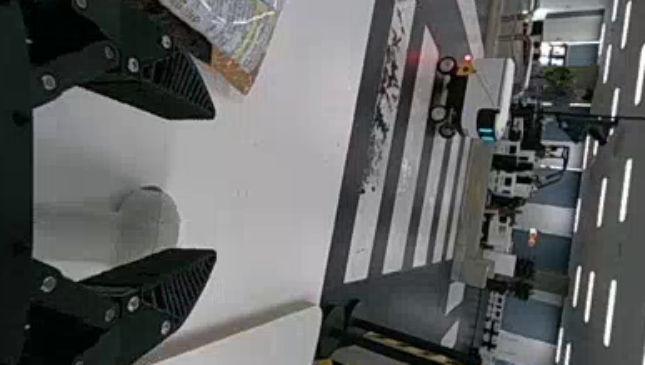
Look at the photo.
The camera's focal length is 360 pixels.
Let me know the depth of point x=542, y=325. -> 1227.0 centimetres
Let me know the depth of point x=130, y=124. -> 28.0 centimetres
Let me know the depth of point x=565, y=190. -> 1239.4 centimetres
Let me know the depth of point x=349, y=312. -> 254.6 centimetres
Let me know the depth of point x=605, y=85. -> 1028.4 centimetres
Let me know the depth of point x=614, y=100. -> 883.4 centimetres
